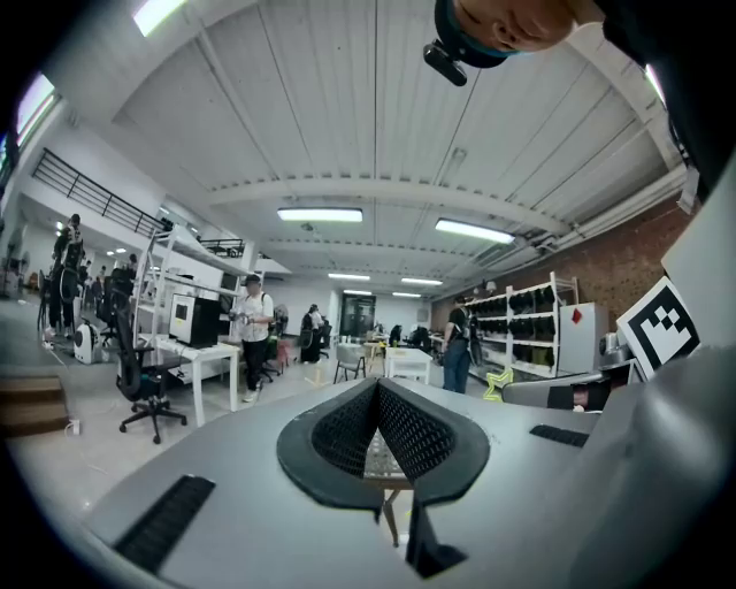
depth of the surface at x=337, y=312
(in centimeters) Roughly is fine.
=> Looks like 573 centimeters.
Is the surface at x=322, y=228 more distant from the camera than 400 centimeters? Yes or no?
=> no
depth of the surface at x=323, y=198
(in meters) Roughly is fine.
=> It's 2.28 meters away.
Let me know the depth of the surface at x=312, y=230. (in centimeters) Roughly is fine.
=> I'd say 250 centimeters.
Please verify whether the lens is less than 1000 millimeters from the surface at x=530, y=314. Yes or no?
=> no
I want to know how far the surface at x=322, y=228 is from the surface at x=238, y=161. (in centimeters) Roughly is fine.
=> Around 182 centimeters, point to point.
